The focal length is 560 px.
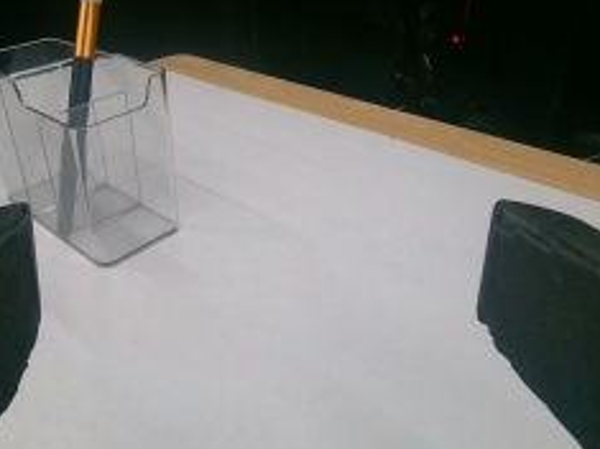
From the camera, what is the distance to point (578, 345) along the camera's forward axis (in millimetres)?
81

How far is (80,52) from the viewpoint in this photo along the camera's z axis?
323 mm

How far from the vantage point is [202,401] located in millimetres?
232

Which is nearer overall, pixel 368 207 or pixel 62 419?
pixel 62 419

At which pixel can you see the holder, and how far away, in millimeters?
(80,154), 265 millimeters

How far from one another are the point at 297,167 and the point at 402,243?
11.2 centimetres

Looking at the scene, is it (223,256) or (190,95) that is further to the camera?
(190,95)

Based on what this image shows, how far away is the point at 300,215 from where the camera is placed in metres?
0.361

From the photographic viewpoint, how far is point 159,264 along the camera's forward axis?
12.24 inches

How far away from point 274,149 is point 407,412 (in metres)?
0.255

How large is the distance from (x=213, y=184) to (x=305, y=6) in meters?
1.306

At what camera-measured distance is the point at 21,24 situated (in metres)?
1.003

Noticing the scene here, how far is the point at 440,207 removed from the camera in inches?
14.67

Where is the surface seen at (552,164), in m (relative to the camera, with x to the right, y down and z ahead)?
(0.195, -0.048, 0.469)

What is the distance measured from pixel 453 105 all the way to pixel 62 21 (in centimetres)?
143.2

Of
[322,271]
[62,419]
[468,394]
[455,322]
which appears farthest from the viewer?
[322,271]

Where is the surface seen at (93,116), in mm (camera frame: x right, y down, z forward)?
(-119, -63, 305)

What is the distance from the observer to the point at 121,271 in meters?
0.303
